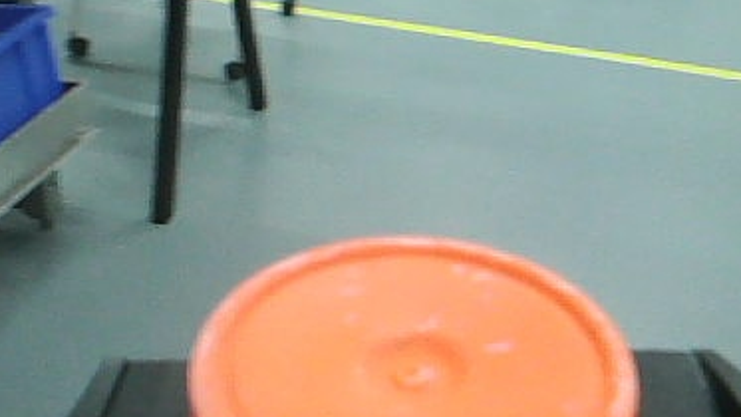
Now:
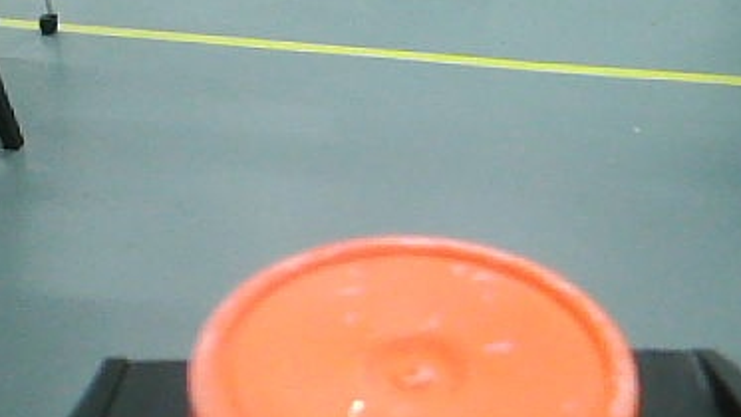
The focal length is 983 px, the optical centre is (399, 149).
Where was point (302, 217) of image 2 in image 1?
[507, 190]
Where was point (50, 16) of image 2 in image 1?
[291, 0]
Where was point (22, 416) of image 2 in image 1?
hidden
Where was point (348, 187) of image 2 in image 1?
[551, 169]
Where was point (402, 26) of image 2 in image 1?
[610, 31]
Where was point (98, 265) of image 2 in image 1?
[327, 211]
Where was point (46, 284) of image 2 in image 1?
[283, 222]
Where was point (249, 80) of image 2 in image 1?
[463, 68]
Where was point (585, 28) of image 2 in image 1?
out of view
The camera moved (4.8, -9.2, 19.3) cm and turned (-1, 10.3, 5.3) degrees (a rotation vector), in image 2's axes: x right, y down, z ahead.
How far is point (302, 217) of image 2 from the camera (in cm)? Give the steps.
In image 1: (507, 190)
Lens distortion: small
Without the rotation = (507, 190) rotated by (1, -10.3, -5.3) degrees = (332, 171)
Disparity in y = 171 − 217 = -46 px
Pixels from centre = 171 − 149 = 22 px
Depth = (focal length × move down − pixels from centre × move ahead) / disparity = (983 × (-9.2) − 22 × 19.3) / (-46) = (-9043.6 − 424.6) / (-46) = -9468.2 / (-46) = 205.8 cm
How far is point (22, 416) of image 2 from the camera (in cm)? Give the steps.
In image 1: hidden, so can't triangulate
Estimated depth ≈ 152.8 cm
